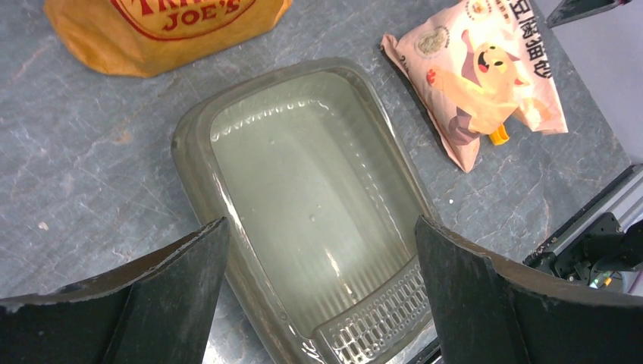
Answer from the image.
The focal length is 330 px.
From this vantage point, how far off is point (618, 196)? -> Approx. 0.653 m
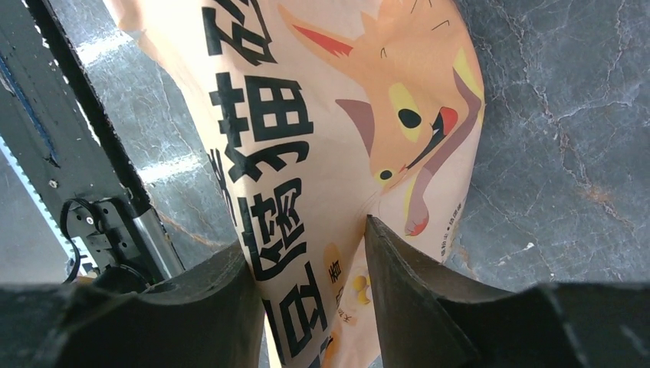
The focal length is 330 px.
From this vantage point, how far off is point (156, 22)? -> Approx. 0.083 m
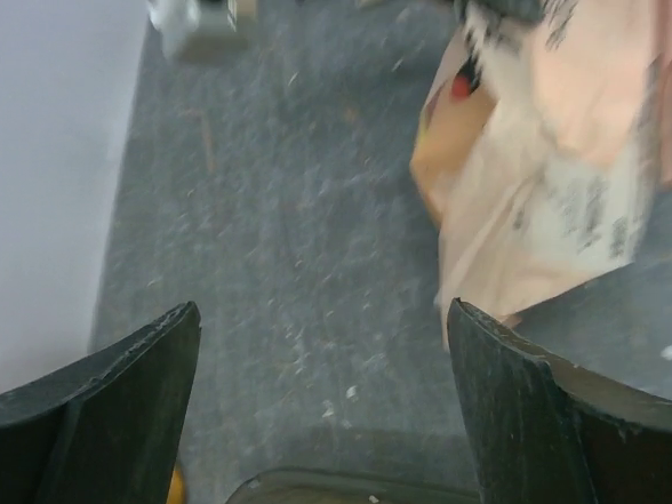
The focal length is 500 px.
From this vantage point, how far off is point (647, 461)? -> Approx. 0.058 m
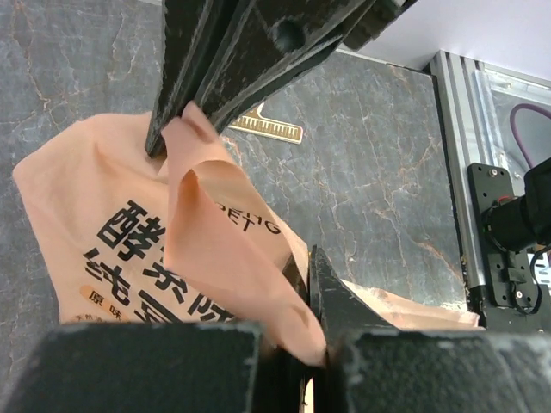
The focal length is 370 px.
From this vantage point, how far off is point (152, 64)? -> Approx. 0.446 m
